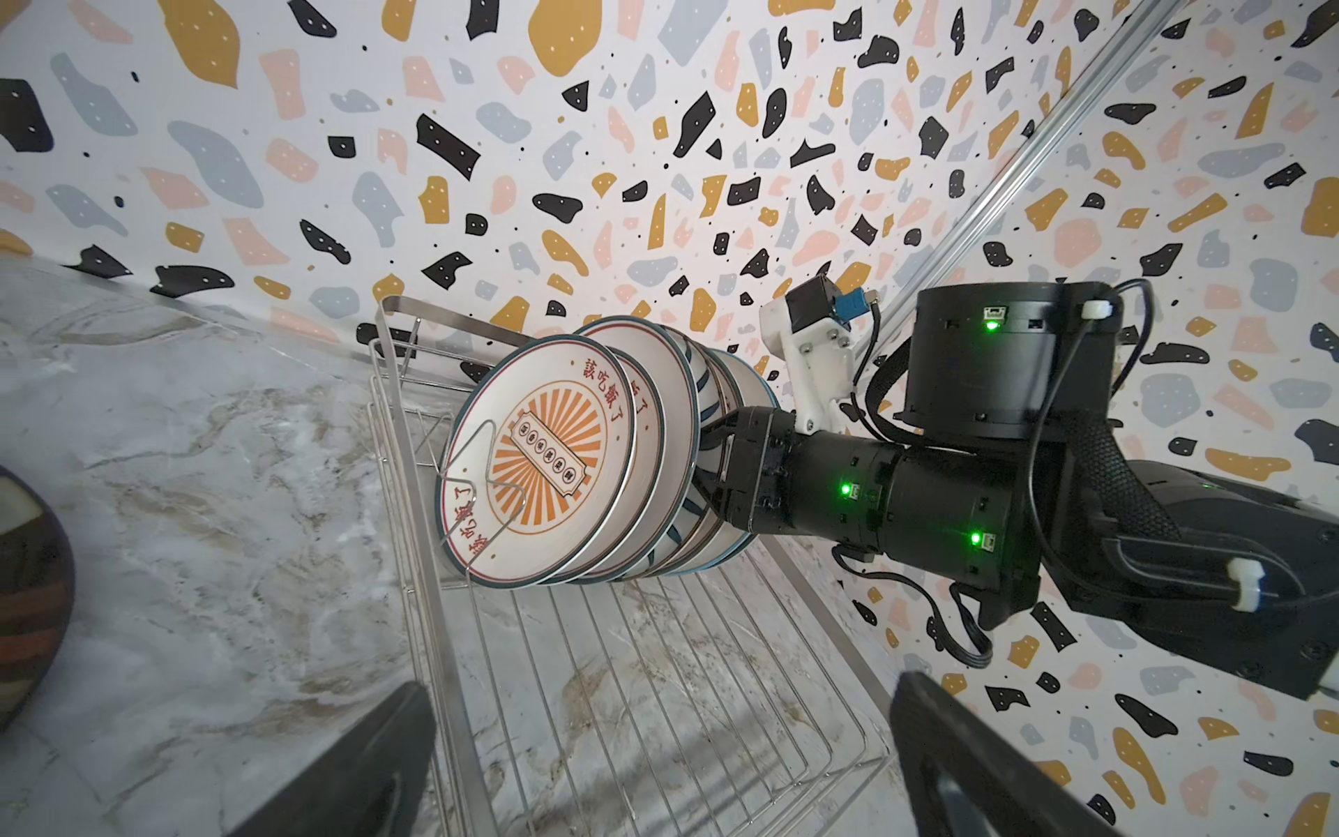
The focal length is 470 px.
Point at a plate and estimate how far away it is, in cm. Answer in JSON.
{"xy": [541, 434], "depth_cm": 35.4}
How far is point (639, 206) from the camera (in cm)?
51.9
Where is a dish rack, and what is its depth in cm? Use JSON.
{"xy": [648, 707], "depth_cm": 36.3}
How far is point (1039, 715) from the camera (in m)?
0.577
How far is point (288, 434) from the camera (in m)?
0.348
